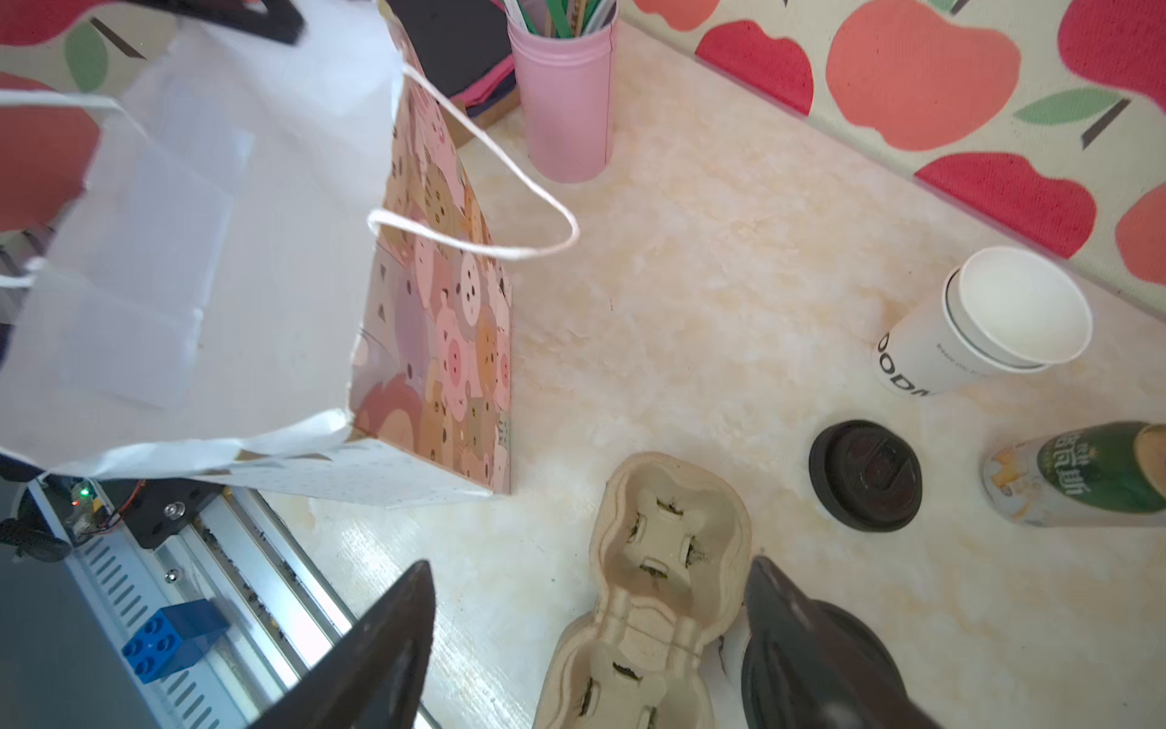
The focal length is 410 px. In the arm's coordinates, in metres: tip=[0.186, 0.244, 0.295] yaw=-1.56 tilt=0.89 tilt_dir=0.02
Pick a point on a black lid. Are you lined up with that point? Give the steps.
Black lid: pixel (864, 464)
Going straight down, the gripper lands at: (590, 554)
Error right in the picture ≈ 0.235 m
Error up in the picture ≈ 0.062 m
Picture right, in the arm's axes = (cos(yaw), sin(yaw)) = (cos(-1.56), sin(-1.56)) = (0.011, -1.000)
Picture up, in the arm's axes = (-sin(yaw), cos(yaw)) = (1.000, 0.011)
Move = error right × picture right + error up × picture up = 0.235 × (0.011, -1.000) + 0.062 × (1.000, 0.011) = (0.065, -0.234) m
Target = tip + move = (0.186, 0.244) + (0.065, -0.234) = (0.251, 0.010) m
Distance to move = √(0.065² + (-0.234)²) = 0.243 m
Lined up (within 0.02 m)? 0.243 ≥ 0.02, so no
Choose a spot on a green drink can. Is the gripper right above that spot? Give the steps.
Green drink can: pixel (1046, 494)
Going straight down, the gripper lands at: (590, 554)
Error right in the picture ≈ 0.353 m
Error up in the picture ≈ 0.035 m
Picture right, in the arm's axes = (cos(yaw), sin(yaw)) = (cos(-1.56), sin(-1.56)) = (0.011, -1.000)
Picture up, in the arm's axes = (-sin(yaw), cos(yaw)) = (1.000, 0.011)
Move = error right × picture right + error up × picture up = 0.353 × (0.011, -1.000) + 0.035 × (1.000, 0.011) = (0.039, -0.353) m
Target = tip + move = (0.186, 0.244) + (0.039, -0.353) = (0.225, -0.109) m
Distance to move = √(0.039² + (-0.353)²) = 0.355 m
Lined up (within 0.02 m)? 0.355 ≥ 0.02, so no
